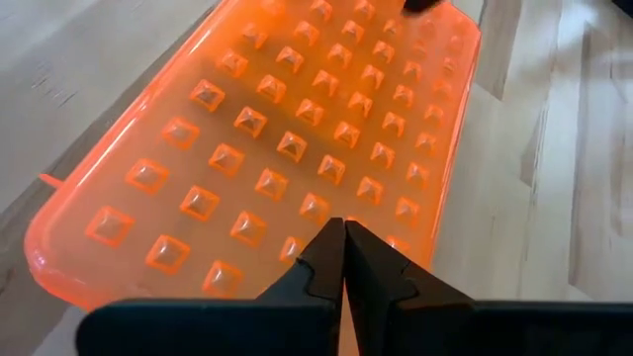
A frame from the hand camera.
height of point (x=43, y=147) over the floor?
~0.0 centimetres
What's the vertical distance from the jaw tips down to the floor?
~5.9 centimetres
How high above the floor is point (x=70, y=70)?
~0.0 centimetres
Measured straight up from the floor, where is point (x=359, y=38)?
~4.3 centimetres
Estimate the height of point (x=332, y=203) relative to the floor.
~3.7 centimetres
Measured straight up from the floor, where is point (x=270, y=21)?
~4.3 centimetres
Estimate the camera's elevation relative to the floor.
~15.9 centimetres
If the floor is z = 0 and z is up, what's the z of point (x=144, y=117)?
~4.1 centimetres
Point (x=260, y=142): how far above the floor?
~3.9 centimetres
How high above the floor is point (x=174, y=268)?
~3.8 centimetres
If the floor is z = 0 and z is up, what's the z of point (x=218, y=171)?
~3.9 centimetres
